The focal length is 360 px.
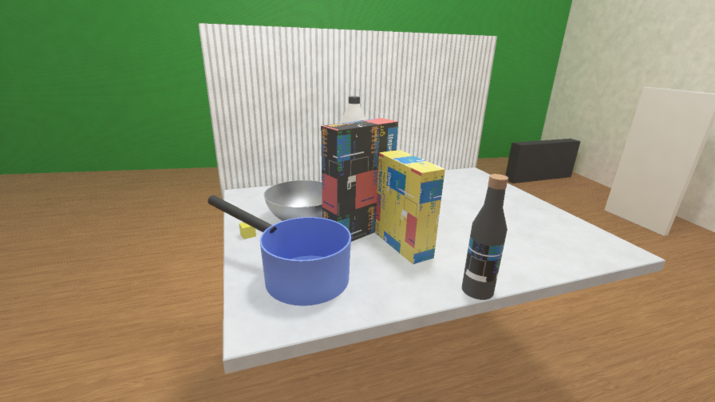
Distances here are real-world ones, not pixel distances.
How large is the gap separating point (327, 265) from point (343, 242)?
117mm

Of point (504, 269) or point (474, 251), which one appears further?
point (504, 269)

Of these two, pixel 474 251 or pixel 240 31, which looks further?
pixel 240 31

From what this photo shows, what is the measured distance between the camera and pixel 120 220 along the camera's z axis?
2349mm

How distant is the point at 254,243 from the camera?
32.89 inches

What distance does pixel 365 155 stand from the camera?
0.795 m

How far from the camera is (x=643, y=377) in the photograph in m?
1.299

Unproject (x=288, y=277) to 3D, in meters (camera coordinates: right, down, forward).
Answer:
(-0.119, 0.131, 0.616)

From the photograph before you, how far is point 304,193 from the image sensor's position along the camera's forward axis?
3.353 feet

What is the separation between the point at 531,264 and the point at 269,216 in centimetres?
65.4

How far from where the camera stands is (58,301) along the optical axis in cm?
160.1

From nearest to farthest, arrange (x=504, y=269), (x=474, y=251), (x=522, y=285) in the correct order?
(x=474, y=251)
(x=522, y=285)
(x=504, y=269)

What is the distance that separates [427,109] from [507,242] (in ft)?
1.960

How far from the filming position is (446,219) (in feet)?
3.212

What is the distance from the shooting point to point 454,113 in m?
1.317

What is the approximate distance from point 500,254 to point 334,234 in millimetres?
322

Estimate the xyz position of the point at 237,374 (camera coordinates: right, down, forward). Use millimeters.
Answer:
(-425, 615, 1270)

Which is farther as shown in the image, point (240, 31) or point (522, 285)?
point (240, 31)

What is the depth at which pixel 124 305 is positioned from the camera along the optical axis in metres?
1.587

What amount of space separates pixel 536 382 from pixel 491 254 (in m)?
0.935

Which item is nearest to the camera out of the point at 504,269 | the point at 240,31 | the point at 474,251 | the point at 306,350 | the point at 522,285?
the point at 306,350

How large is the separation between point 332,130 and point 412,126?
24.12 inches

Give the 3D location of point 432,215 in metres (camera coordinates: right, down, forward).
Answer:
(0.155, 0.031, 0.744)
